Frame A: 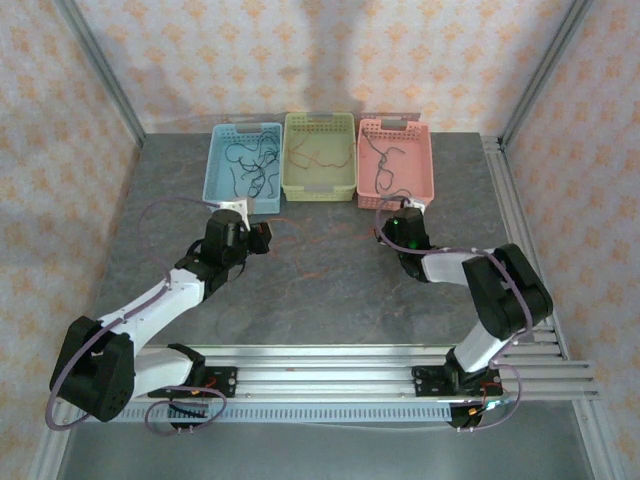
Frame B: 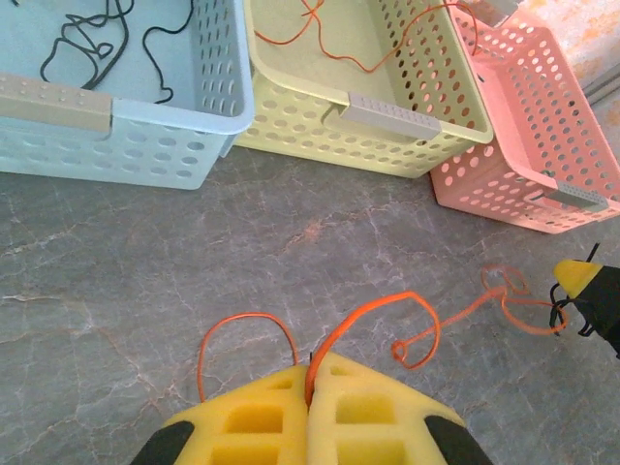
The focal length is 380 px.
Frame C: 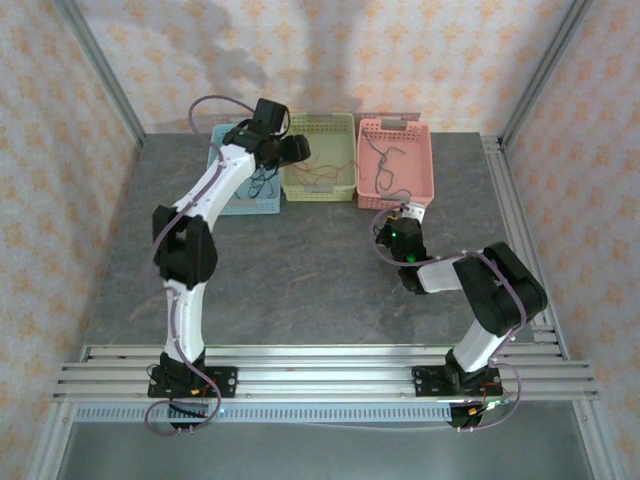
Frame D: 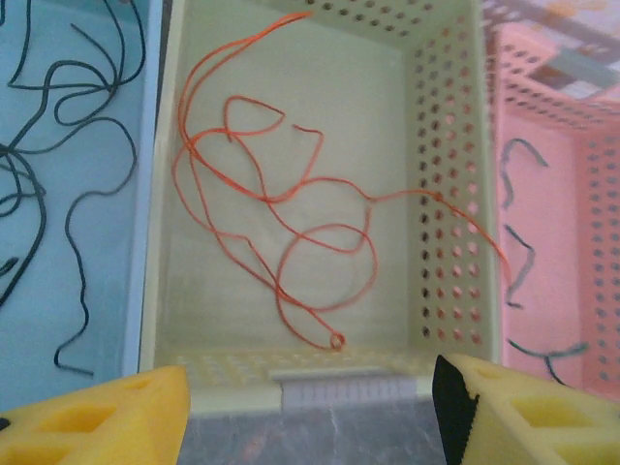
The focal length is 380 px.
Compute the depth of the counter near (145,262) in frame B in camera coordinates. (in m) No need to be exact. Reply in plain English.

The camera is 0.22m from the counter near (145,262) in frame B.

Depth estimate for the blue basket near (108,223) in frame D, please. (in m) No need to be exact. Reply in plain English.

The camera is 0.24m from the blue basket near (108,223) in frame D.

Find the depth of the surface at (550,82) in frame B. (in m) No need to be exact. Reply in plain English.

About 0.48m from the camera.

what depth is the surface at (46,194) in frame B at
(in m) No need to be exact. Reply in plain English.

Looks like 0.21m.

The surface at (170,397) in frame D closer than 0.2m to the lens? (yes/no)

Yes

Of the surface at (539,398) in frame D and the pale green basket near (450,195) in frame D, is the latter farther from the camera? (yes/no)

Yes

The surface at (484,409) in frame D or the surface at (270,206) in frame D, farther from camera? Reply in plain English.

I think the surface at (270,206) in frame D.

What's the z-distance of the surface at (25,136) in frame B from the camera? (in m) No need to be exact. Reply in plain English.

Its depth is about 0.18m.

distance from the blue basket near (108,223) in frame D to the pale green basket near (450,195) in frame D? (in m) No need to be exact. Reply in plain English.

It comes to 0.24m.

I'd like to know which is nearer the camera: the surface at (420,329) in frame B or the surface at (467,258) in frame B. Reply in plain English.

The surface at (420,329) in frame B is the nearer one.

